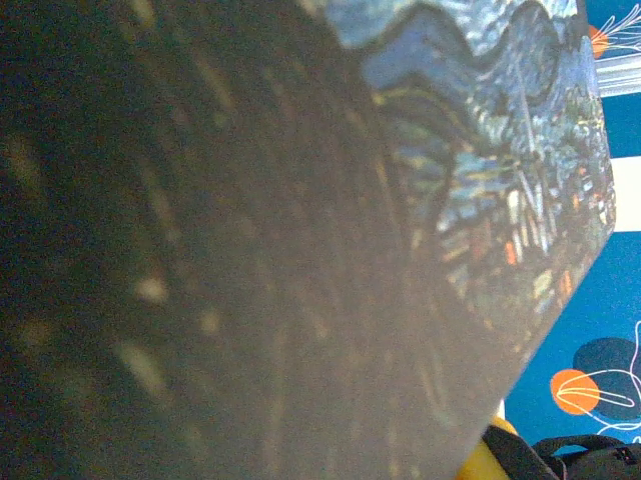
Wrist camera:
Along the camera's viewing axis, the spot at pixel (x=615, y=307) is 55.5 centimetres out.
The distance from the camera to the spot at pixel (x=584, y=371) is 55.4 centimetres.
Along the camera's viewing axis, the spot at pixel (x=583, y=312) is 56.6 centimetres out.
